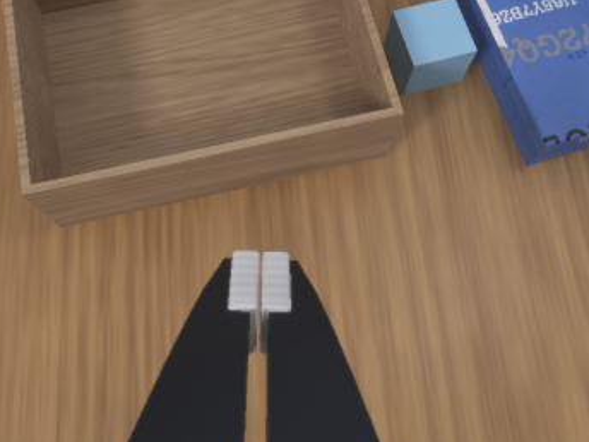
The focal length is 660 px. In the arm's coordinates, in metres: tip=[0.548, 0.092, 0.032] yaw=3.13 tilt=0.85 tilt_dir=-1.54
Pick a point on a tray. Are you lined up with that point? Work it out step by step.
Tray: pixel (192, 59)
Going straight down, the gripper lands at: (269, 328)
Gap right in the image ≈ -0.038 m
Gap up in the image ≈ 0.115 m
Image right, in the arm's axes = (cos(yaw), sin(yaw)) = (cos(3.13), sin(3.13)) = (-1.000, 0.012)
Image up, in the arm's axes = (-sin(yaw), cos(yaw)) = (-0.012, -1.000)
Move = gap right * image right + gap up * image up = -0.038 * (-1.000, 0.012) + 0.115 * (-0.012, -1.000) = (0.037, -0.115) m
Goal = tip + move = (0.548, 0.092) + (0.037, -0.115) = (0.585, -0.023) m
Length of the move = sqrt(0.037^2 + (-0.115)^2) = 0.121 m
Lined up (within 0.02 m)? 0.121 >= 0.02, so no
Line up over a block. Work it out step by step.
Block: pixel (428, 45)
Going straight down, the gripper lands at: (269, 328)
Gap right in the image ≈ 0.061 m
Gap up in the image ≈ 0.110 m
Image right, in the arm's axes = (cos(yaw), sin(yaw)) = (cos(3.13), sin(3.13)) = (-1.000, 0.012)
Image up, in the arm's axes = (-sin(yaw), cos(yaw)) = (-0.012, -1.000)
Move = gap right * image right + gap up * image up = 0.061 * (-1.000, 0.012) + 0.110 * (-0.012, -1.000) = (-0.062, -0.109) m
Goal = tip + move = (0.548, 0.092) + (-0.062, -0.109) = (0.486, -0.017) m
Length of the move = sqrt((-0.062)^2 + (-0.109)^2) = 0.125 m
Already lined up (within 0.02 m)? 0.125 >= 0.02, so no
